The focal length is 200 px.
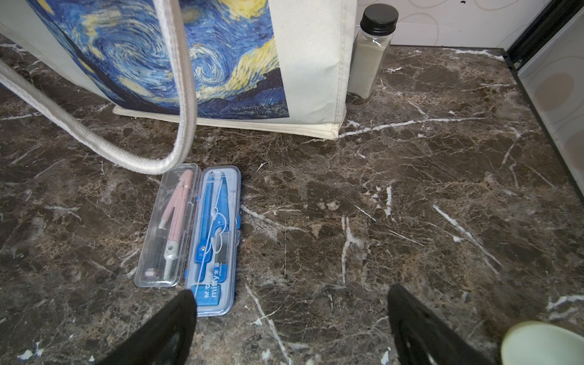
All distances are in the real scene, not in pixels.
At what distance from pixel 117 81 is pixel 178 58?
6.01 inches

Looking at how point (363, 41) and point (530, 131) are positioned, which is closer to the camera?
point (363, 41)

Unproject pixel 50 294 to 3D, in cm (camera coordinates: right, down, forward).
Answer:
(-26.3, 11.6, 22.3)

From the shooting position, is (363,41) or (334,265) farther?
(363,41)

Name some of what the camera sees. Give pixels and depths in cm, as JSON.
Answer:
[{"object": "marble table", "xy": [411, 190], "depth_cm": 26.3}]

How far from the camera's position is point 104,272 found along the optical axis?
230 mm

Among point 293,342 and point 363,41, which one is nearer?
point 293,342

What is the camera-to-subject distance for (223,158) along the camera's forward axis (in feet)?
0.955

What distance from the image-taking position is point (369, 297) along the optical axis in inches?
8.40

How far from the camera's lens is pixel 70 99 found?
351 millimetres

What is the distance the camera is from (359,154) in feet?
0.944

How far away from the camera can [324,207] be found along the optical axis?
25.6 cm

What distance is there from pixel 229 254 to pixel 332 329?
0.125 metres

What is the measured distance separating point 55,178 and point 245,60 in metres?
0.320

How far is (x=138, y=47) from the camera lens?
0.592ft

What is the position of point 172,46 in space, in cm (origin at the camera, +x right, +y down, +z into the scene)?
(-6.9, -7.3, 11.8)

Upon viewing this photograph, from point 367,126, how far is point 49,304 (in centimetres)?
43.4

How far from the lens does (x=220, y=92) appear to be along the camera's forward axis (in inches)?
8.59
